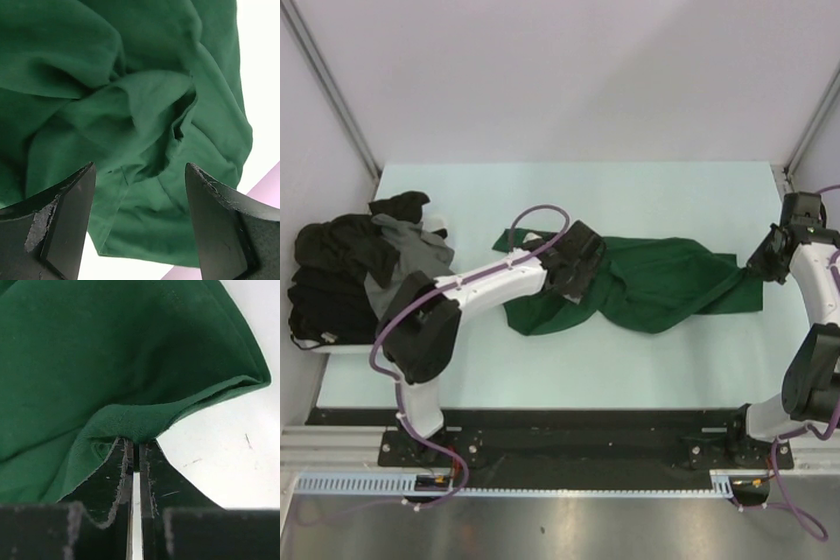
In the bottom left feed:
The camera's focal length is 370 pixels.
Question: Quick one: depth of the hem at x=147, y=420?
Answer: 15.3 cm.

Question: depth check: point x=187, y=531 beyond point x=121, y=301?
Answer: No.

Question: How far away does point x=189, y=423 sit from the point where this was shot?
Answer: 27.1 cm.

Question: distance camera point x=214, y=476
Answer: 28.6 cm.

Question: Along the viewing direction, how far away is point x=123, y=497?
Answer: 8.6 cm.

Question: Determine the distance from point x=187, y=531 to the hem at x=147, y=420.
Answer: 11.9 cm.

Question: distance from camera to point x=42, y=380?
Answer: 26.8 cm.

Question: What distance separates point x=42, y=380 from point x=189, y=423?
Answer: 11.2 cm.

